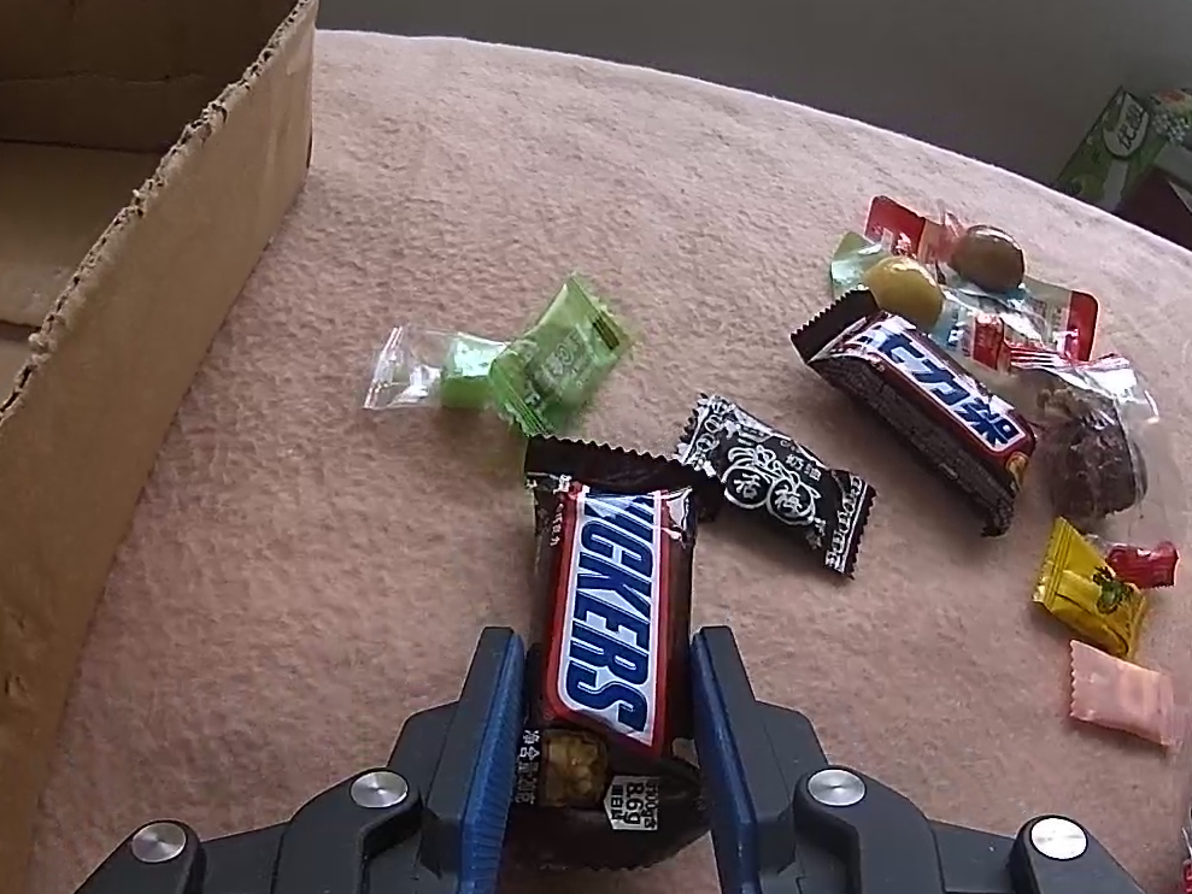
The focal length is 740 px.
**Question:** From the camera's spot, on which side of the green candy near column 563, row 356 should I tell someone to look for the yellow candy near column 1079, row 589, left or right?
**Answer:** right

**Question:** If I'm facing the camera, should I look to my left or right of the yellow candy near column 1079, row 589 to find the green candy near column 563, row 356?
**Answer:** right

